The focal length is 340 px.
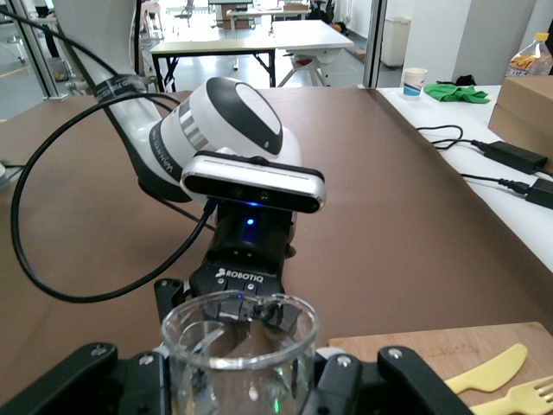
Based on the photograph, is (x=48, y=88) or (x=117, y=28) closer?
(x=117, y=28)

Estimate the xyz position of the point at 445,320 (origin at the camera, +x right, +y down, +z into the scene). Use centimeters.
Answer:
(19.4, 13.0, 38.7)

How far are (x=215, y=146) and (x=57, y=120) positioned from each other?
0.927 metres

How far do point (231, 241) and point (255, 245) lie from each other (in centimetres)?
1.9

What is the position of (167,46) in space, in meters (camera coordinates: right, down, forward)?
(-0.732, -1.068, 2.180)

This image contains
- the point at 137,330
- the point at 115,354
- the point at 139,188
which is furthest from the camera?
the point at 139,188

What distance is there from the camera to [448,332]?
0.355m

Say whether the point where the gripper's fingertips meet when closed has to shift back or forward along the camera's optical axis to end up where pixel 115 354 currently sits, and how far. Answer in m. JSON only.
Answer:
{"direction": "back", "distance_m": 0.060}

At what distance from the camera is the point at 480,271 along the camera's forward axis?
45.0 centimetres

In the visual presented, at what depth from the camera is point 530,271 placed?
17.65 inches

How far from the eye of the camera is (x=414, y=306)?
40.4 cm

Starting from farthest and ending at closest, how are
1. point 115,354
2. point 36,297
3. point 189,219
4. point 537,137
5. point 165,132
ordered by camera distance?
point 537,137
point 189,219
point 36,297
point 165,132
point 115,354

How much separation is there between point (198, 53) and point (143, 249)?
1.915 m

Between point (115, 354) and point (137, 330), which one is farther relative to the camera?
point (137, 330)

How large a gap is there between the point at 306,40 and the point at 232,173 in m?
2.372

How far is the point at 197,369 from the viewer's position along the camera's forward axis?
10.3 centimetres

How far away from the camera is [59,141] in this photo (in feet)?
2.806

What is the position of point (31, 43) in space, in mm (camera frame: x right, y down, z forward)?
(-813, -544, 1091)

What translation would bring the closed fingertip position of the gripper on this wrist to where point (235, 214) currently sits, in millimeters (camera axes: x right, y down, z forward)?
(-24, -55, 104)

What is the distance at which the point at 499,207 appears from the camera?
58.1 centimetres

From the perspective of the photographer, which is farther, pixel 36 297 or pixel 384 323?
pixel 36 297

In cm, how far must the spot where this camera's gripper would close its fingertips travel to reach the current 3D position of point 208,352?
3.6

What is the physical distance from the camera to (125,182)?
2.197 feet

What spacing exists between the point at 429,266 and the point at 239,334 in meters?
0.389

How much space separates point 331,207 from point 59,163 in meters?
0.615

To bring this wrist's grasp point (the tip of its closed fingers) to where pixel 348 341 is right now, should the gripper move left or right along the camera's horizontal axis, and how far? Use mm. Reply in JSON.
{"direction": "right", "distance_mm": 83}

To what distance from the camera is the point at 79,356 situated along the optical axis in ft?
0.325
